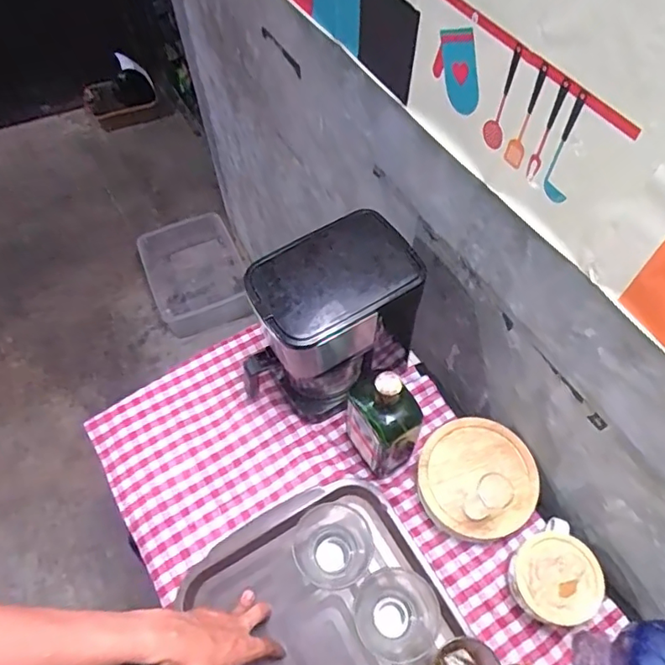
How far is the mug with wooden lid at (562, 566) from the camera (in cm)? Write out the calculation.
Opposite edges: (524, 540), (593, 619)
Real span ≈ 12.5 cm
Span in pixels = √((593 − 524)² + (619 − 540)²) = 105 px
Focal length ≈ 540 px
Distance from the camera = focal length × real span ÷ span in pixels = 540 × 12.5 ÷ 105 = 64.3 cm
